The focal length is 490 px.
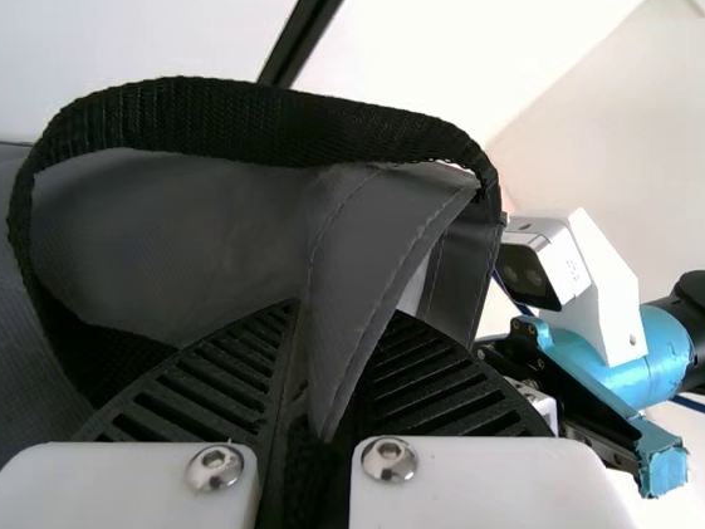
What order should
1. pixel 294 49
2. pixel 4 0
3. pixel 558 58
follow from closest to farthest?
pixel 4 0 → pixel 294 49 → pixel 558 58

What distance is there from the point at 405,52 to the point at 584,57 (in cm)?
36.4

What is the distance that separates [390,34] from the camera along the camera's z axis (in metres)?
0.488

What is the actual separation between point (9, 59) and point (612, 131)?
2.391 ft

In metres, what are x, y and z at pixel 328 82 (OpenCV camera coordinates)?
(-0.025, -0.189, 0.512)

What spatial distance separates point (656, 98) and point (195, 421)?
2.573 ft

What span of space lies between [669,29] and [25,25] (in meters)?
0.734

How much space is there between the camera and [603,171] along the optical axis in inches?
28.92

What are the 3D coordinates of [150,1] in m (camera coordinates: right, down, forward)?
(-0.140, -0.181, 0.341)

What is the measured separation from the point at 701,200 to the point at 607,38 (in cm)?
26.8

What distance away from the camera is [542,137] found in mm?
792

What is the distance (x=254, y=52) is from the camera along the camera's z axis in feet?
1.397

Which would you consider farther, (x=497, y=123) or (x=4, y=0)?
(x=497, y=123)

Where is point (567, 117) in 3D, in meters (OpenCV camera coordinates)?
(0.337, -0.231, 0.760)

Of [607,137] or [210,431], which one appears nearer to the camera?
[210,431]

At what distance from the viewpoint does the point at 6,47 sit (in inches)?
12.75

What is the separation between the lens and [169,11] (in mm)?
355

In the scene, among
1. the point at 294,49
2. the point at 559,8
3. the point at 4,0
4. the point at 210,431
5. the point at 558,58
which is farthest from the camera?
the point at 558,58

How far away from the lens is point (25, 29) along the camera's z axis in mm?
320

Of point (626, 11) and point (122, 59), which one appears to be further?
point (626, 11)

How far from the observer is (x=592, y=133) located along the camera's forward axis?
73.7 centimetres

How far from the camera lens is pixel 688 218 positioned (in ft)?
2.184

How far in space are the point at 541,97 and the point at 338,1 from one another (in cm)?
48.3
